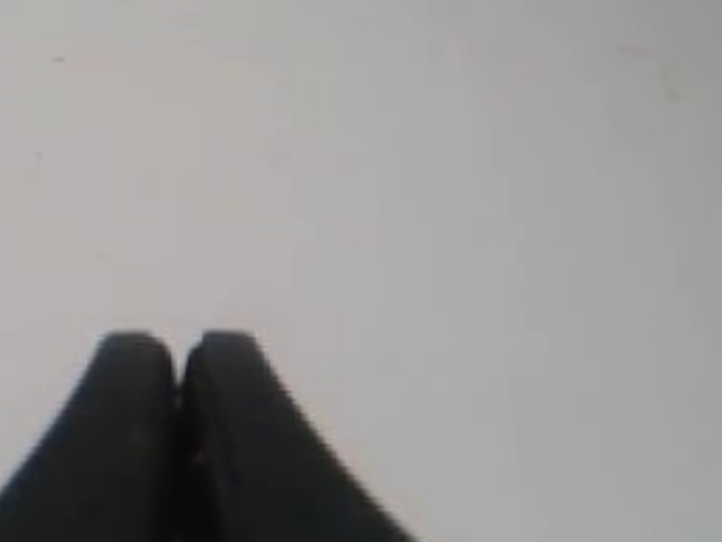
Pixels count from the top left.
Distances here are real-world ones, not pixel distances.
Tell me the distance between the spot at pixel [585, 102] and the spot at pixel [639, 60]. 3.9 centimetres.
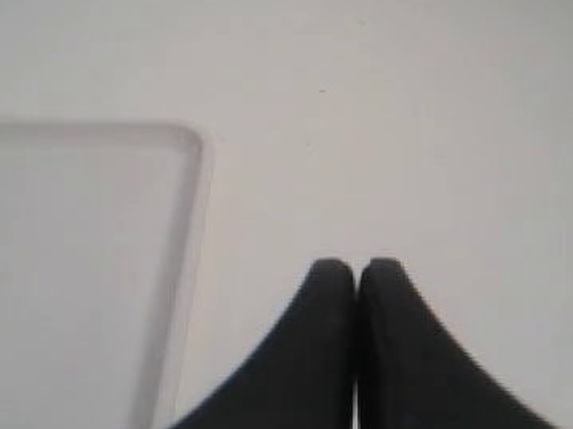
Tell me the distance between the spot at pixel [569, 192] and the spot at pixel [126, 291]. 24.6 centimetres.
